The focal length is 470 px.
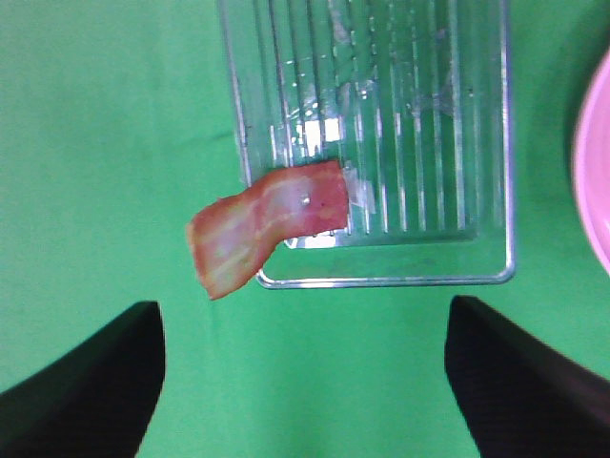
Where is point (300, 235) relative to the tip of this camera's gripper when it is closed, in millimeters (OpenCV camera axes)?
(-1, -15, 168)

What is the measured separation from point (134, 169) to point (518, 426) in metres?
0.27

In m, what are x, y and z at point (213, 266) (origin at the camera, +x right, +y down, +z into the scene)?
(-0.041, 0.027, 0.216)

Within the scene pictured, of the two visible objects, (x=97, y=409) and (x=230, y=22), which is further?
(x=230, y=22)

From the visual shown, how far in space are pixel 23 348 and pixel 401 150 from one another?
0.30 meters

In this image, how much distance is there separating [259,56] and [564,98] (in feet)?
0.56

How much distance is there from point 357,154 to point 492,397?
194 millimetres

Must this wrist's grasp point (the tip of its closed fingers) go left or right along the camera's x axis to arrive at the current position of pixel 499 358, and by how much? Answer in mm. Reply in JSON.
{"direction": "right", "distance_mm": 39}

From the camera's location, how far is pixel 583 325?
11.22 inches

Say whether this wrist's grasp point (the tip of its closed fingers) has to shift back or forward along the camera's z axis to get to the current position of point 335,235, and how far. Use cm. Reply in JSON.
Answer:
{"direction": "forward", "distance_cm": 17.1}

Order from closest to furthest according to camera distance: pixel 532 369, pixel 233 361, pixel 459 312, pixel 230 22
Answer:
pixel 532 369 < pixel 459 312 < pixel 230 22 < pixel 233 361

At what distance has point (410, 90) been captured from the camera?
0.27 m

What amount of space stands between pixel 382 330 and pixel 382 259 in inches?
1.90

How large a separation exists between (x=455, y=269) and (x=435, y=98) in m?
0.10

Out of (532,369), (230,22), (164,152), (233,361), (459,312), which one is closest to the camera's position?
(532,369)

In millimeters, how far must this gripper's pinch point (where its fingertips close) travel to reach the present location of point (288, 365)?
211

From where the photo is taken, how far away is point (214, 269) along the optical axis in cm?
21.7

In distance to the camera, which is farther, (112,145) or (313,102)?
(112,145)

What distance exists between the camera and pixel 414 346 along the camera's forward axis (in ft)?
0.99

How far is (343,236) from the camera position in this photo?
0.956ft

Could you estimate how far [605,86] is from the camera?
0.772ft

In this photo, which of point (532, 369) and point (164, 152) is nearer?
point (532, 369)

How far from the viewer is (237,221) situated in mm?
229

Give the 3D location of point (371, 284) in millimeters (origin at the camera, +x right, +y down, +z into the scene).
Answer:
(36, 41, 250)

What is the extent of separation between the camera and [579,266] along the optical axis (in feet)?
0.91

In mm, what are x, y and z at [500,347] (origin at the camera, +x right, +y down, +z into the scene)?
(39, 27, 92)

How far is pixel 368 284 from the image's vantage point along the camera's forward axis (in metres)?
0.25
